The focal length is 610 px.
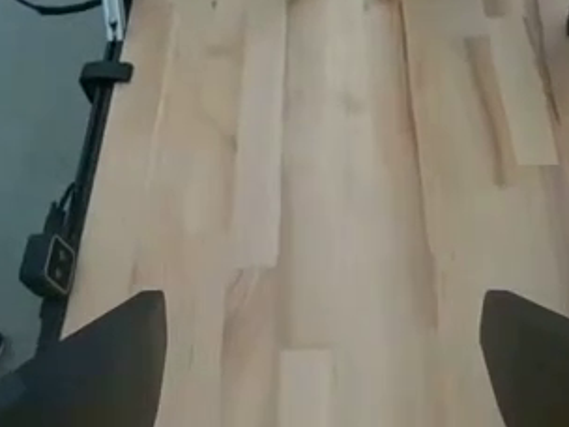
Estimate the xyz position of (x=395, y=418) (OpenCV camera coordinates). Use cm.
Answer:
(8.9, 16.4, 48.9)

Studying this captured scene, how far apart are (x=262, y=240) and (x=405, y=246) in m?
0.13

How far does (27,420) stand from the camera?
6.1 cm

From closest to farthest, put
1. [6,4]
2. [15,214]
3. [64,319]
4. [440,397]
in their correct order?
[440,397] → [64,319] → [15,214] → [6,4]

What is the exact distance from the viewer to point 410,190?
1.957 ft

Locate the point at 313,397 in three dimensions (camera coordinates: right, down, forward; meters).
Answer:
(0.024, 0.152, 0.503)

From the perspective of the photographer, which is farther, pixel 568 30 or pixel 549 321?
pixel 568 30

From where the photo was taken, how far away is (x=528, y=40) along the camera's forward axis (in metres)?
0.68

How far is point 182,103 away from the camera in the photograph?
26.69 inches

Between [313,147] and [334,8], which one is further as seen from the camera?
[334,8]

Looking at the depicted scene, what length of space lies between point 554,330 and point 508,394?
0.02 meters

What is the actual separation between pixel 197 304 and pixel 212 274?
0.03m

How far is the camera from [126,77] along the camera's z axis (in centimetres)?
70.1

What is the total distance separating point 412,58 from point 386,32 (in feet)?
0.17

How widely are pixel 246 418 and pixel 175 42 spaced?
0.45m

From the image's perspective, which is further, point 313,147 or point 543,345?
point 313,147

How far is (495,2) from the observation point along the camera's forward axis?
2.346ft

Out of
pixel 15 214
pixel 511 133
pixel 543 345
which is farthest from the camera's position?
pixel 15 214

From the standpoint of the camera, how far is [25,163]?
5.741ft

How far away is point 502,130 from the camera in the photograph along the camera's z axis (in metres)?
0.62

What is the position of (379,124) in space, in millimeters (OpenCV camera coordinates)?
(99, -94, 640)

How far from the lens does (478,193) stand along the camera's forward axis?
588mm

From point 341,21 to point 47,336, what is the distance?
18.67 inches
